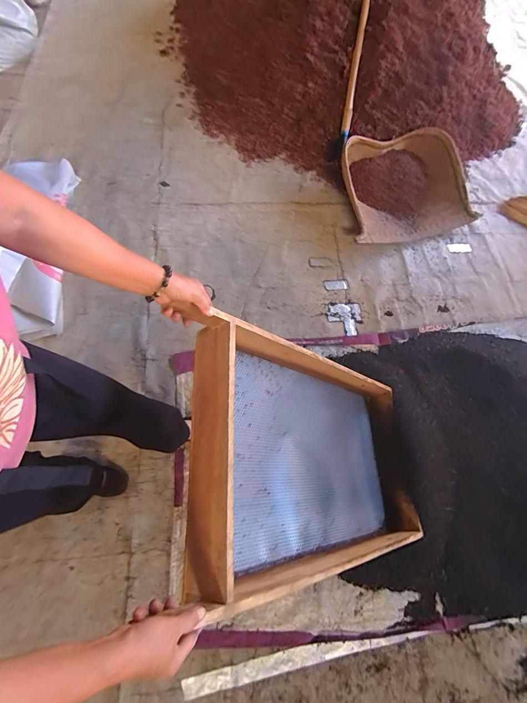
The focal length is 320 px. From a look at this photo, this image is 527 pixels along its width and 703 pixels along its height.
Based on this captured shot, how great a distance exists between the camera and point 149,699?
905 mm

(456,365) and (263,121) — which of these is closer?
(456,365)

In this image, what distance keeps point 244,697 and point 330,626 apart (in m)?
0.307

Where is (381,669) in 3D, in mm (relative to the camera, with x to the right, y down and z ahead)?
(351, 944, 948)

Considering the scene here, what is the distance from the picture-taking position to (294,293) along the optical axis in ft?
4.763

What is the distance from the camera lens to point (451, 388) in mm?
1258

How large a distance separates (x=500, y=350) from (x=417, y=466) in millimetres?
630

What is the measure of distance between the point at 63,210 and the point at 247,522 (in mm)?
639

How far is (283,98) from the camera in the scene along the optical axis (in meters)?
1.658

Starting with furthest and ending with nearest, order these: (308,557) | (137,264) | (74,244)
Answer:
(308,557) → (137,264) → (74,244)

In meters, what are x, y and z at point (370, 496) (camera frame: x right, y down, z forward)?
(0.346, 0.468, 1.034)

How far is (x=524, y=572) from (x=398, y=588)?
1.325ft

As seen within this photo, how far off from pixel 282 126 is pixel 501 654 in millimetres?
2321

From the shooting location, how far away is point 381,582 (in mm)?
1014

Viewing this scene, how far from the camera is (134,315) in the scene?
1.337m

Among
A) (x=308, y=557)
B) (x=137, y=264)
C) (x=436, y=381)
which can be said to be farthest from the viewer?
(x=436, y=381)

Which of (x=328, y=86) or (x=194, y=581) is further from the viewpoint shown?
(x=328, y=86)

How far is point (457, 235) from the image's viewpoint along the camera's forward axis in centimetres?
157.9

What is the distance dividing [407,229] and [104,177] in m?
1.511

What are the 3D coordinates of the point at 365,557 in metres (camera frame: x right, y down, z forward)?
(0.238, 0.482, 0.748)

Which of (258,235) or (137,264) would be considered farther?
(258,235)

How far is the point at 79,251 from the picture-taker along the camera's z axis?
0.429 meters

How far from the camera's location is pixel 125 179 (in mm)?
1571
